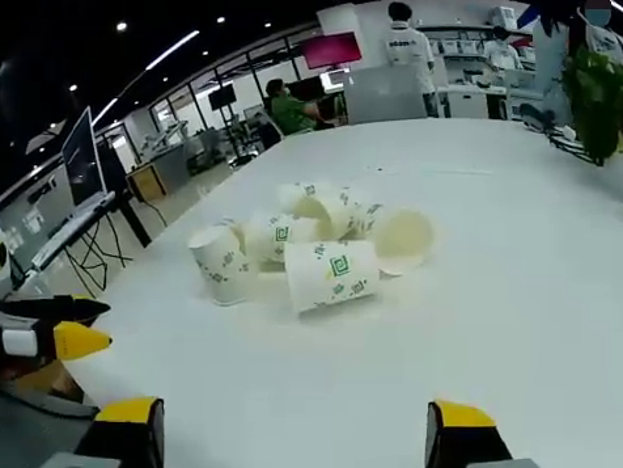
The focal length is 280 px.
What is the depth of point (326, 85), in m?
2.311
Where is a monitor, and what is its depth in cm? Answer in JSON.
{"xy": [327, 49], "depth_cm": 209.8}
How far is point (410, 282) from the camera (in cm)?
27.4
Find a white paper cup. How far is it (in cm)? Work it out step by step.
Pixel: (327, 274)
Endpoints: (289, 279), (376, 263)
Apparent span = √((376 − 289)² + (279 − 263)²) = 88 px
True span ≈ 8.2 cm
Distance = focal length × true span ÷ apparent span = 280 × 8.2 ÷ 88 = 26.1 cm
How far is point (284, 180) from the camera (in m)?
0.662
